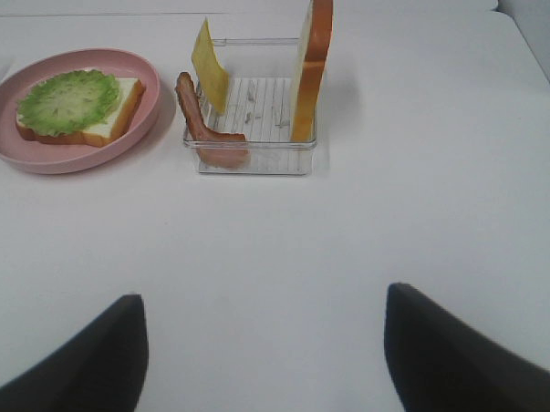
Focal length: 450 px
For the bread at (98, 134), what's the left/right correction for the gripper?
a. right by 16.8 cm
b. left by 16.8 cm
b
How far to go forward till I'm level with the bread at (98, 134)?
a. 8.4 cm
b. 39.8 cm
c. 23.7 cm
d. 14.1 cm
b
